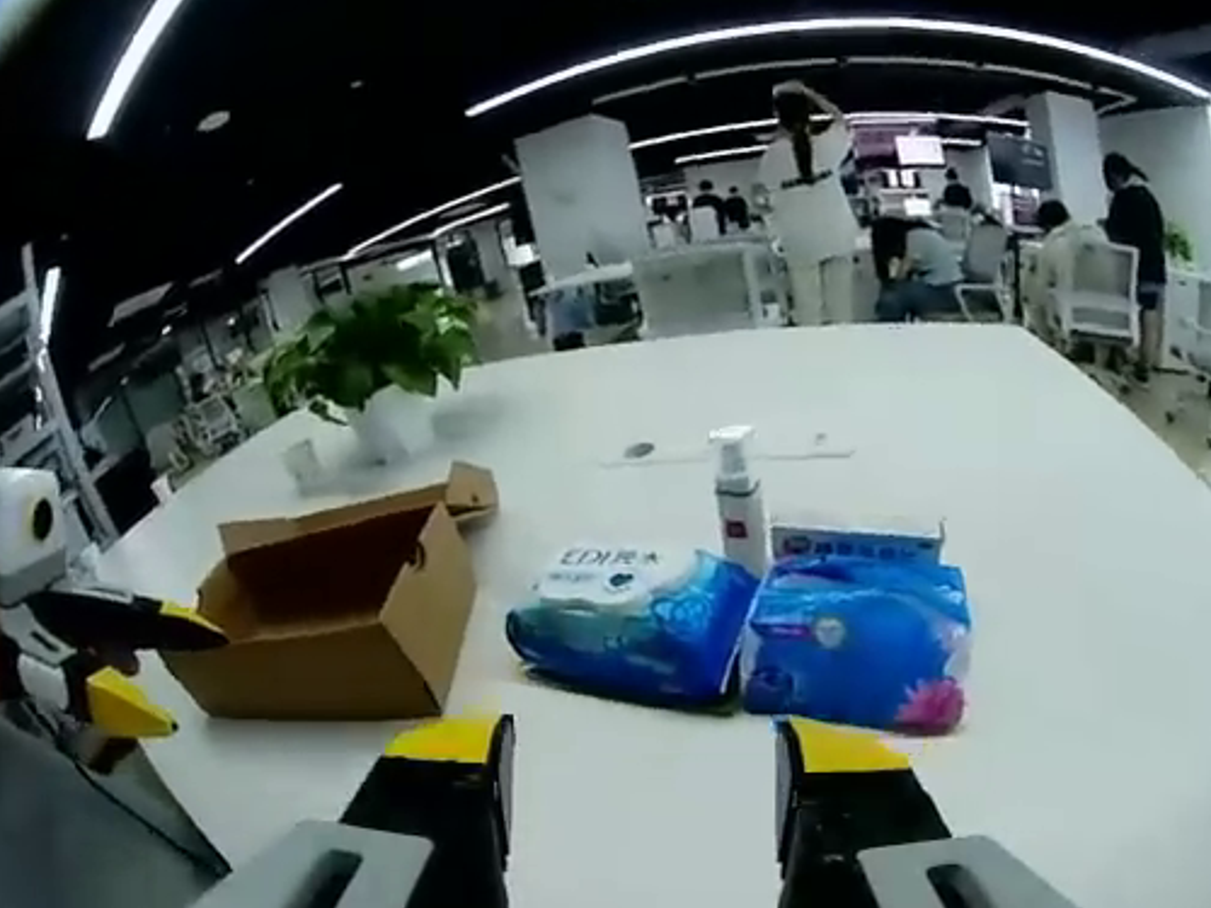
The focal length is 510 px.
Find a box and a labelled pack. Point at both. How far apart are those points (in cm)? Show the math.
Box: at (337, 589), depth ≈ 43.2 cm
Labelled pack: at (630, 621), depth ≈ 28.5 cm
Difference in the image plane ≈ 29.4 cm
Depth difference = 43.2 - 28.5 = 14.7 cm
Total distance = √(difference in the image plane² + depth difference²) = √(29.4² + 14.7²) = 32.9 cm
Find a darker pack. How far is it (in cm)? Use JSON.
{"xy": [861, 640], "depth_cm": 24.3}
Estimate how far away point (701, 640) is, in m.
0.274
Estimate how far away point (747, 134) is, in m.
4.751
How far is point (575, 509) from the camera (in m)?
0.532
